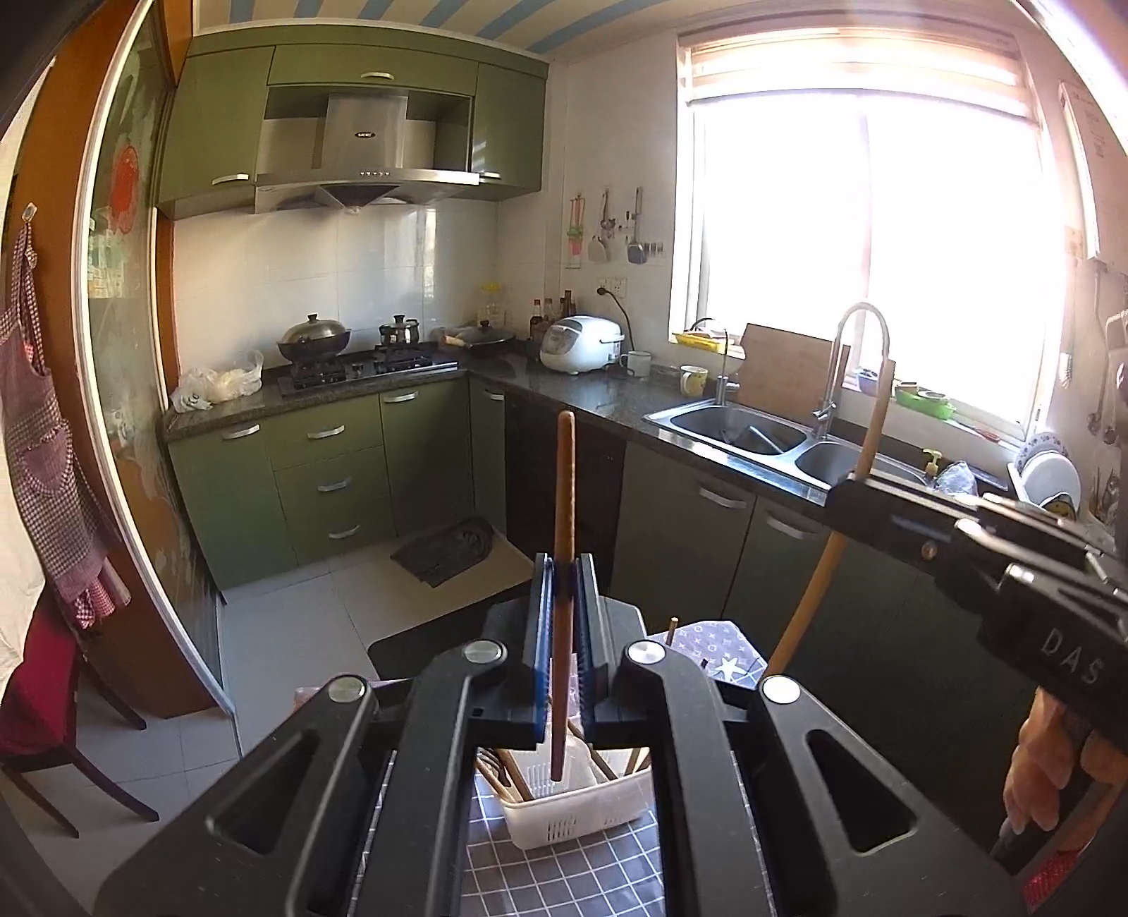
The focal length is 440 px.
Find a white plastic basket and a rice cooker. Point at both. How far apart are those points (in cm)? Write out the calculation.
White plastic basket: at (585, 803), depth ≈ 24.2 cm
Rice cooker: at (581, 342), depth ≈ 160.3 cm
Offset in the image plane ≈ 70.3 cm
Depth offset = 160.3 − 24.2 = 136.1 cm
Distance = √(offset in the image plane² + depth offset²) = √(70.3² + 136.1²) = 153.2 cm
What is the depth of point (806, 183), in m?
1.081
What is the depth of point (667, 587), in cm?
117.0
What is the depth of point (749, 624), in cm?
96.0
